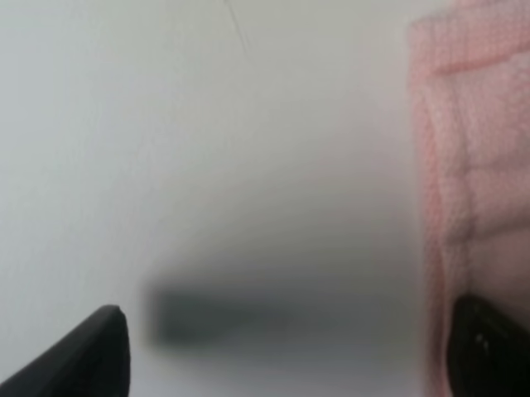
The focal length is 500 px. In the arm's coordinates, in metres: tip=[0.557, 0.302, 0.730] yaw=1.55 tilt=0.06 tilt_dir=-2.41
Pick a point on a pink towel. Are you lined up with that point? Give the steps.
Pink towel: at (472, 165)
Spot straight below the gripper: (283, 312)
Offset right in the picture ≈ 0.041 m
Offset up in the picture ≈ 0.040 m
Picture right, in the arm's axes = (cos(yaw), sin(yaw)) = (cos(1.55), sin(1.55)) = (0.021, 1.000)
Picture up, in the arm's axes = (-sin(yaw), cos(yaw)) = (-1.000, 0.021)
Move = offset right * picture right + offset up * picture up = 0.041 * (0.021, 1.000) + 0.040 * (-1.000, 0.021) = (-0.039, 0.042) m
New position = tip + move = (0.557, 0.302) + (-0.039, 0.042) = (0.518, 0.344) m
Length of the move = sqrt((-0.039)^2 + 0.042^2) = 0.057 m
Lined up (within 0.02 m)? 0.057 >= 0.02, so no
